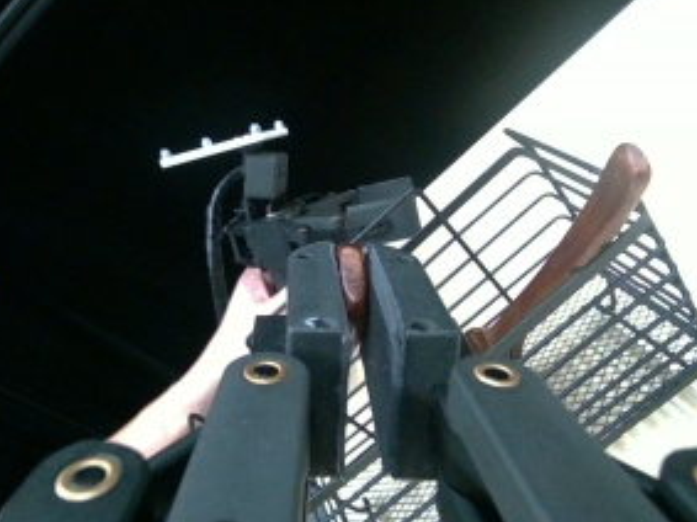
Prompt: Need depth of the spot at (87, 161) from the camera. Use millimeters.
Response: 968 millimeters.

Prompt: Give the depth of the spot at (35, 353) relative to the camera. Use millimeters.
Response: It's 1110 millimeters away.

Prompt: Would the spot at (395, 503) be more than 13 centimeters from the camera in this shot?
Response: yep

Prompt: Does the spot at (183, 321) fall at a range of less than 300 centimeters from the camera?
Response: yep

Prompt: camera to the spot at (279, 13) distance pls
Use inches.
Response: Roughly 35.4 inches.

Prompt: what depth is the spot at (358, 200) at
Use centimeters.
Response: Depth: 38.1 centimeters.

